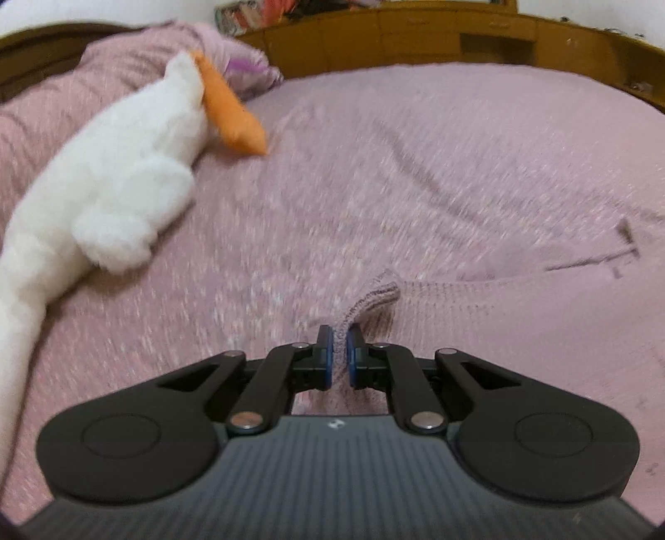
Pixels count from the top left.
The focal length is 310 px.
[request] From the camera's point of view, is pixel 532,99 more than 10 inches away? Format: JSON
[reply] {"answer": true}
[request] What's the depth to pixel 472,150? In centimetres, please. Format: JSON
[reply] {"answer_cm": 38.1}
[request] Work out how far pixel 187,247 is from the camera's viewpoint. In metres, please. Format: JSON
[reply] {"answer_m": 0.327}
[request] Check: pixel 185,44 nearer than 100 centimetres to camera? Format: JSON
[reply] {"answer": true}
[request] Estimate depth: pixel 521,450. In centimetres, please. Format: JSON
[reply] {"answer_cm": 4.5}
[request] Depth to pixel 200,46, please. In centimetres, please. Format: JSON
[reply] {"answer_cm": 67.1}
